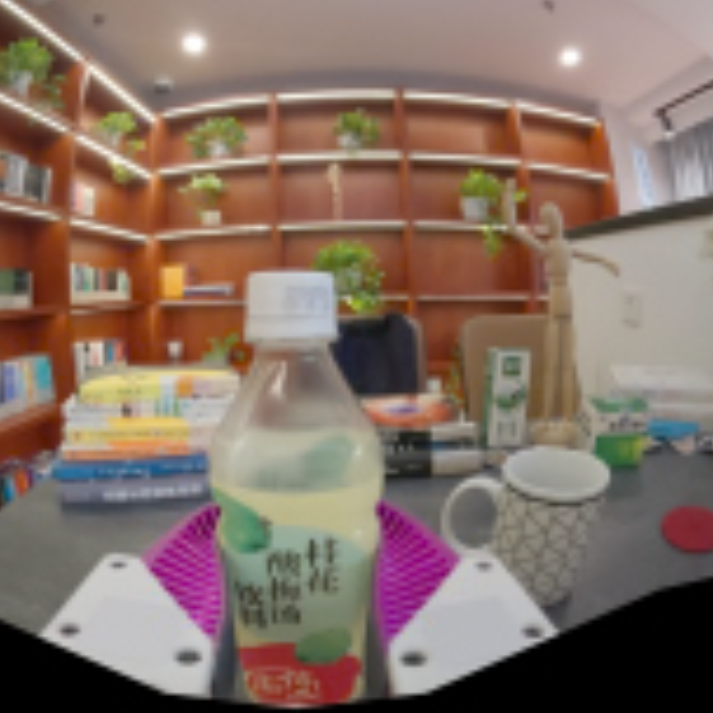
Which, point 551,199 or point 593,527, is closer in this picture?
point 593,527

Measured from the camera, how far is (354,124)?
221.1cm

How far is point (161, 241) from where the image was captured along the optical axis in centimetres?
246.5

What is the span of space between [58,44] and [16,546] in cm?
223.2

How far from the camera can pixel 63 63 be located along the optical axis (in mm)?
1289

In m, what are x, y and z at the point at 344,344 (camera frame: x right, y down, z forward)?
(-0.031, -0.032, 1.140)

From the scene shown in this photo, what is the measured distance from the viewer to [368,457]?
4.50 inches

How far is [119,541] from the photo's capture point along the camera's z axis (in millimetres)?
289

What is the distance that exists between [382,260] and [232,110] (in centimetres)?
143.5

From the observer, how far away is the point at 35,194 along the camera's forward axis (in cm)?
132.2

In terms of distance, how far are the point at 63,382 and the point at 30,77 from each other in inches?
56.96

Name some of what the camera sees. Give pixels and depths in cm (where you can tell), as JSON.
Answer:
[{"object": "clear plastic bottle", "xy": [293, 471]}, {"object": "potted plant", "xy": [354, 288], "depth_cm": 232.4}, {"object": "pale patterned mug", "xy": [546, 523], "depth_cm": 21.5}, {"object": "dark table", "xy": [687, 565]}]

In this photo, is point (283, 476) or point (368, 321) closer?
point (283, 476)

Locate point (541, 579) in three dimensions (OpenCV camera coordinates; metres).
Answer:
(0.127, 0.145, 0.218)

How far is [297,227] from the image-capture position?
7.711 ft

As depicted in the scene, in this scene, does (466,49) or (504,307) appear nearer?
(466,49)

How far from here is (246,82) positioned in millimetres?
2201

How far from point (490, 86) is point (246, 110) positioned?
169.8cm
